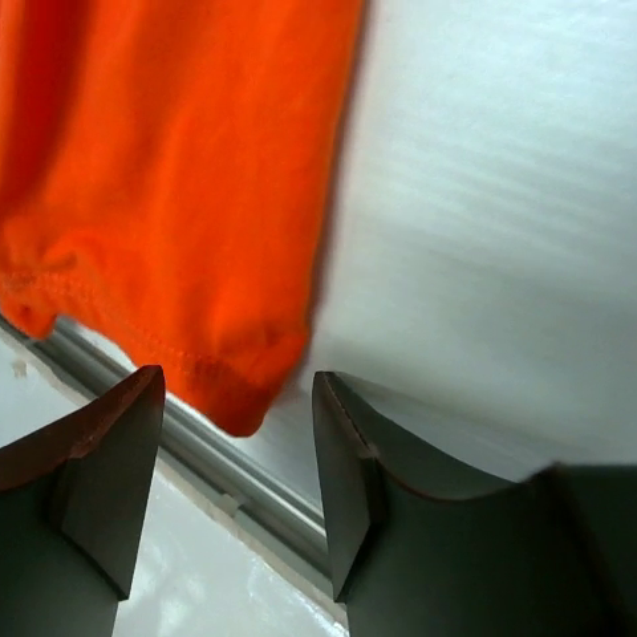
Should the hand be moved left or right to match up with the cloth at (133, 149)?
left

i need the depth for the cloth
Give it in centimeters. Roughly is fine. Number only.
16

